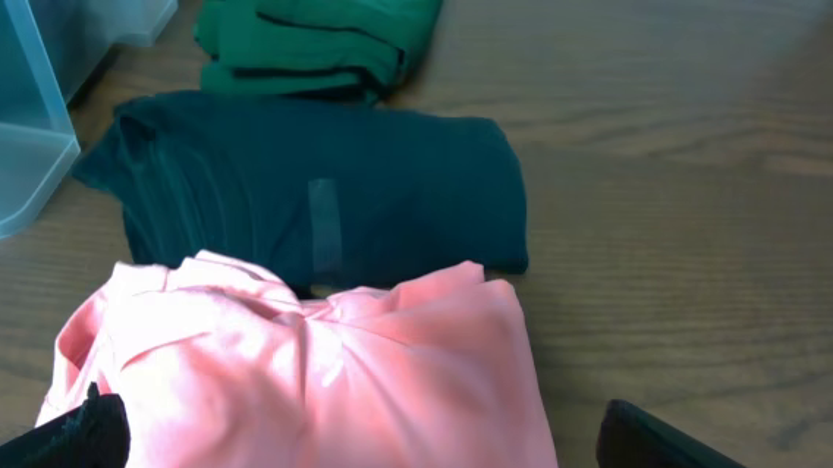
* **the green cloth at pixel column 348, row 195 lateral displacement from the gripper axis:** left 0.3 in
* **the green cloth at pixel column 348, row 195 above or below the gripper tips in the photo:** above
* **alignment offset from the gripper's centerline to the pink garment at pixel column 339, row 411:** left 0.3 in / down 1.6 in
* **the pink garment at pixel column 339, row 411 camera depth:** 6.2 in
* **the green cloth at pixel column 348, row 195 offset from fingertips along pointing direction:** 5.6 in
